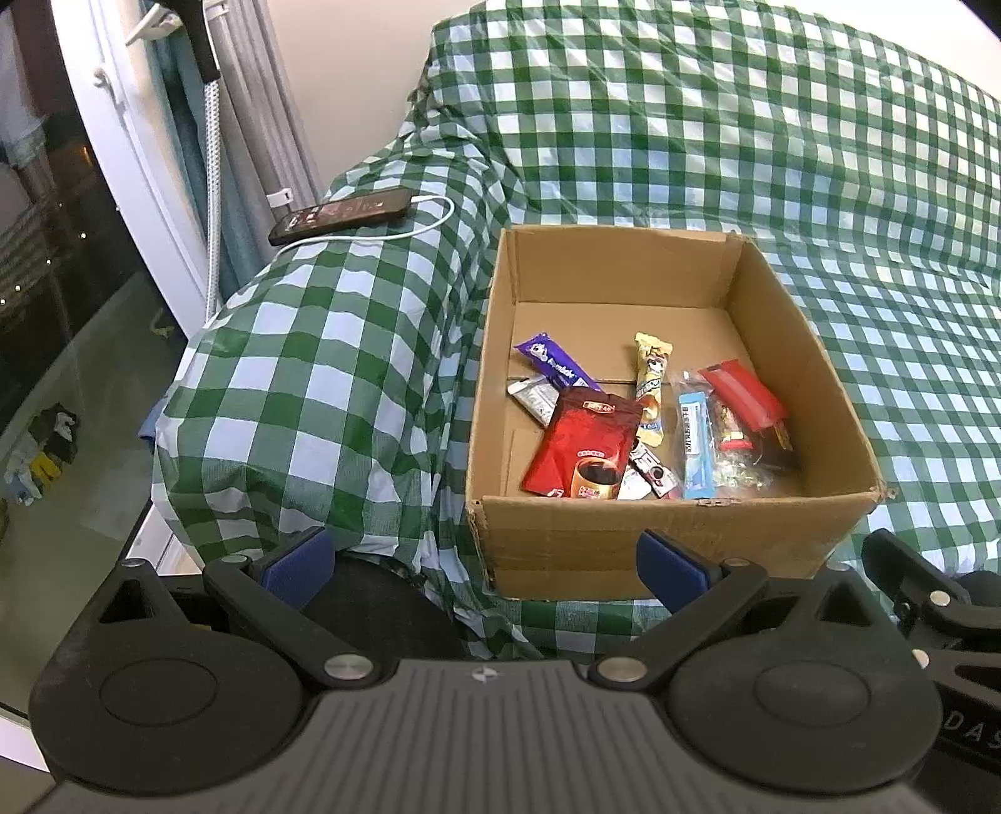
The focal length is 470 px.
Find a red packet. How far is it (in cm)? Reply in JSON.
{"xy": [742, 392], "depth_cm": 37.0}
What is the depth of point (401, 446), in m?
0.379
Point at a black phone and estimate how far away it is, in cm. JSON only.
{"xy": [341, 216], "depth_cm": 45.4}
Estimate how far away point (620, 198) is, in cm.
68.7
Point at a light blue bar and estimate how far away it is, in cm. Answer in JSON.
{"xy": [695, 439], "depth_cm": 36.3}
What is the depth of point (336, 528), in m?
0.304
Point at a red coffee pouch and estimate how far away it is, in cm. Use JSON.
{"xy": [582, 448], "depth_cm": 37.5}
